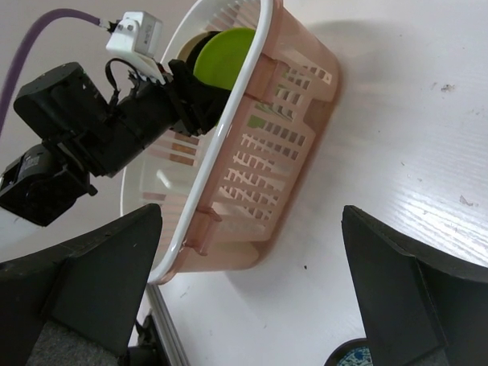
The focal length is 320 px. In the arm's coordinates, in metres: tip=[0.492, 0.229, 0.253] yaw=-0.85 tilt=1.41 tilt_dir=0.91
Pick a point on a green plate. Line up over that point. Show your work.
Green plate: pixel (220, 59)
Spot straight below the gripper: (447, 265)
Error right in the picture ≈ -0.182 m
Error up in the picture ≈ 0.287 m
Picture right, in the arm's axes = (cos(yaw), sin(yaw)) = (cos(-0.85), sin(-0.85)) = (0.660, -0.751)
Picture up, in the arm's axes = (-sin(yaw), cos(yaw)) = (0.751, 0.660)
Move = error right × picture right + error up × picture up = -0.182 × (0.660, -0.751) + 0.287 × (0.751, 0.660) = (0.095, 0.326) m
New position = tip + move = (0.492, 0.229) + (0.095, 0.326) = (0.587, 0.555) m
Length of the move = √(0.095² + 0.326²) = 0.340 m
Already lined up (within 0.02 m)? 0.340 ≥ 0.02, so no
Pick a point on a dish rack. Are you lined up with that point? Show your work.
Dish rack: pixel (222, 184)
Spot straight below the gripper: (447, 265)
Error right in the picture ≈ -0.164 m
Error up in the picture ≈ 0.092 m
Picture right, in the arm's axes = (cos(yaw), sin(yaw)) = (cos(-0.85), sin(-0.85)) = (0.660, -0.751)
Picture up, in the arm's axes = (-sin(yaw), cos(yaw)) = (0.751, 0.660)
Move = error right × picture right + error up × picture up = -0.164 × (0.660, -0.751) + 0.092 × (0.751, 0.660) = (-0.039, 0.184) m
New position = tip + move = (0.492, 0.229) + (-0.039, 0.184) = (0.453, 0.413) m
Length of the move = √((-0.039)² + 0.184²) = 0.188 m
Lined up (within 0.02 m)? 0.188 ≥ 0.02, so no
